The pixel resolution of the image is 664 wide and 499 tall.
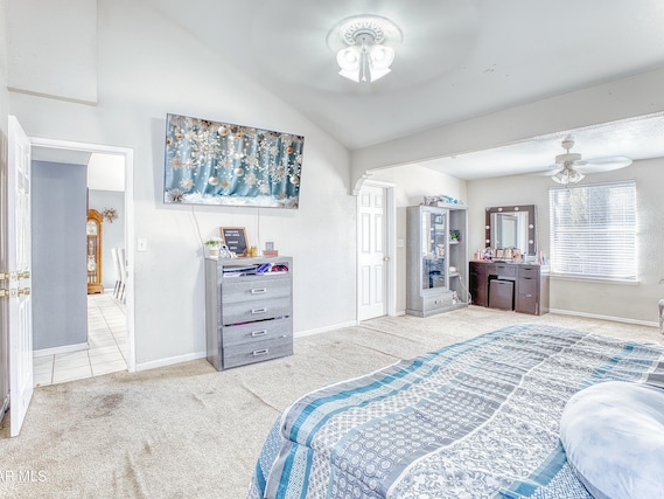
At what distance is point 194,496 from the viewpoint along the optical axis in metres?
1.75

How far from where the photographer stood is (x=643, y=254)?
504 cm

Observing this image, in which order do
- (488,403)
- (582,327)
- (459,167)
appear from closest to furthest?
(488,403) → (582,327) → (459,167)

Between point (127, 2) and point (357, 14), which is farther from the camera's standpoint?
point (127, 2)

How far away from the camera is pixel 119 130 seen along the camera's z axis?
128 inches

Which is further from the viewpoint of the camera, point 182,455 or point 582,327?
point 582,327

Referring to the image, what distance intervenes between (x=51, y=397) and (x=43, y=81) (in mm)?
2398

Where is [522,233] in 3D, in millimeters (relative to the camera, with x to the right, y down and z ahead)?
(3268, -278, 6278)

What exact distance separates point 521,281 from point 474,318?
1090 millimetres

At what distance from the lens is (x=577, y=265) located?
5.69m

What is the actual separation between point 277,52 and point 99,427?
3.21m

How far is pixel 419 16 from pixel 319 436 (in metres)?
2.67

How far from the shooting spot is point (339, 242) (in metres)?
4.80

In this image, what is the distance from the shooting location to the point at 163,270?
3511 millimetres

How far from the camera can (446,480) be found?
2.85 feet

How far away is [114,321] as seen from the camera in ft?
17.8

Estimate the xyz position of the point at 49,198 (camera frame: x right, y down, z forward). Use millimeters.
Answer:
(-2991, -543, 3967)

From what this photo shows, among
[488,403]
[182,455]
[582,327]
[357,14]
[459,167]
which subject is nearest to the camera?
[488,403]

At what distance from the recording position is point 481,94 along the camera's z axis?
316 centimetres

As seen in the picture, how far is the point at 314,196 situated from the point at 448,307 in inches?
119

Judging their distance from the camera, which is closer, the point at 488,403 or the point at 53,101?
the point at 488,403

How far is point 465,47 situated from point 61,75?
3090 millimetres

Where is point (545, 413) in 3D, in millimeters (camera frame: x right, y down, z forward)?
(703, 538, 1202)
